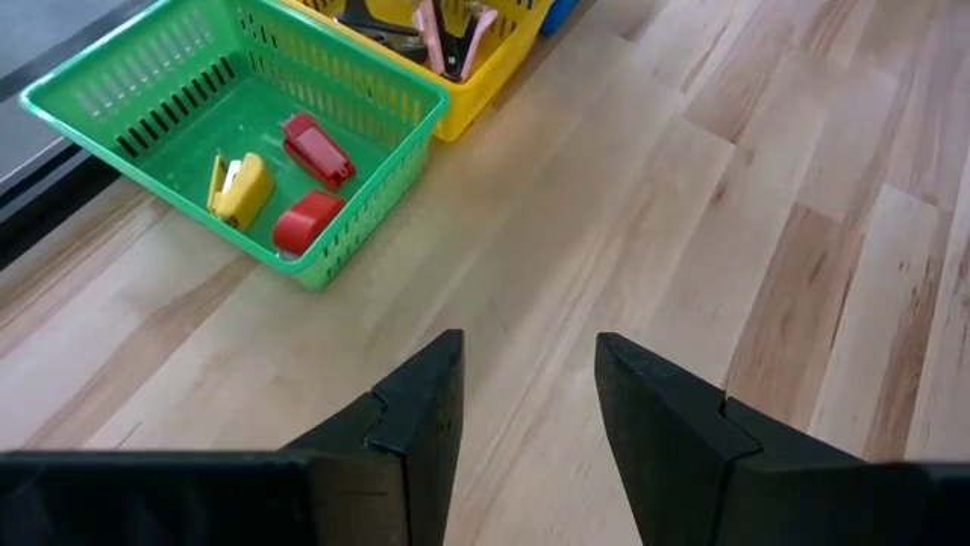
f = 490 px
Query: Pulling the yellow stapler at [240, 184] to centre it in the picture: is the trailing edge its right or left side?
Result: Left
Query: If the left half of the photo were blacked out, could you still see the yellow stapler at [240, 184]?
Result: No
